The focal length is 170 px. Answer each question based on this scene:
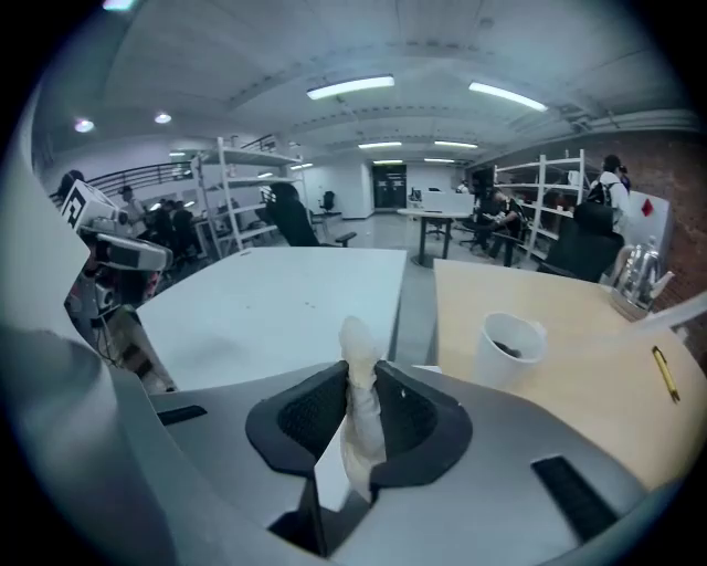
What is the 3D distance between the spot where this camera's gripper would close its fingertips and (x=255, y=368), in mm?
176

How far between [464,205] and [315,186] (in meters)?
5.682

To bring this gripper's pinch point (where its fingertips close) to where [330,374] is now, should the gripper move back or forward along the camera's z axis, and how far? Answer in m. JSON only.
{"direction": "back", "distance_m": 0.020}

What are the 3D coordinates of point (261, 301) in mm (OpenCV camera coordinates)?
(-225, 43, 340)

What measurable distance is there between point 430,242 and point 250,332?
3.636 meters

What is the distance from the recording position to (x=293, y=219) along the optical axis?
111.0cm

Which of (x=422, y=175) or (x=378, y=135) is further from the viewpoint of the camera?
(x=422, y=175)

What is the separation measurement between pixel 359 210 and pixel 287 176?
120.26 inches

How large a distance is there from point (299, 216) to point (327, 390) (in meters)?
1.183

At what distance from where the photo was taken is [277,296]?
13.86 inches

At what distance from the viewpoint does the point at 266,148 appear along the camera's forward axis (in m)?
4.970

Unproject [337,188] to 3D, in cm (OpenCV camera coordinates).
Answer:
(-89.3, -342.2, 563.2)

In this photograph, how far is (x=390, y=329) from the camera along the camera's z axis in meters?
0.250

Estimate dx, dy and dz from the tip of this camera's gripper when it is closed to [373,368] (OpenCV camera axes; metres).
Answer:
(0.015, 0.004, -0.004)

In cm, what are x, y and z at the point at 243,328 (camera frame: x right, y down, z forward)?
(-21.5, 8.5, 26.2)

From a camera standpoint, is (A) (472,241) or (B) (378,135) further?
(B) (378,135)

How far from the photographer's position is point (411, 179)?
5.190 meters

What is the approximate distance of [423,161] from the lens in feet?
15.794

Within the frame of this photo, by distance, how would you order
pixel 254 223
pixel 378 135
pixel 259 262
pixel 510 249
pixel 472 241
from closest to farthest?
pixel 259 262, pixel 510 249, pixel 254 223, pixel 472 241, pixel 378 135

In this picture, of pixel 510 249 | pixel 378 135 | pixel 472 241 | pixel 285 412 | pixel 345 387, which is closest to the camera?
pixel 285 412

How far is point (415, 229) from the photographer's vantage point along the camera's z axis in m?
4.532

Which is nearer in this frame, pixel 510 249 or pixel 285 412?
pixel 285 412

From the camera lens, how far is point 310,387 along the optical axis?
0.072m

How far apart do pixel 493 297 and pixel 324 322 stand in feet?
1.142

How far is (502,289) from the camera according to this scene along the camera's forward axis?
0.330 metres

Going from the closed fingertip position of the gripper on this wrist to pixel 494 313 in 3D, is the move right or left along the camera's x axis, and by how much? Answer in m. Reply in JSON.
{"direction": "right", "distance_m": 0.160}

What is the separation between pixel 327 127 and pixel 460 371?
17.308 feet
